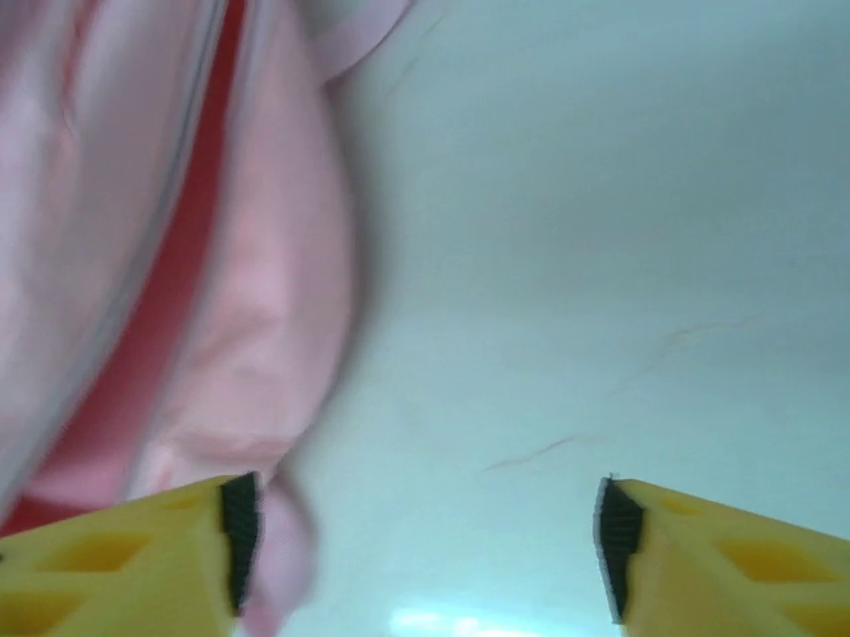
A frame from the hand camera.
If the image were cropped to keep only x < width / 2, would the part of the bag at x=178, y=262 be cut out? no
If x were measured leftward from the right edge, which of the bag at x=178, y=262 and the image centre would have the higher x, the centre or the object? the object
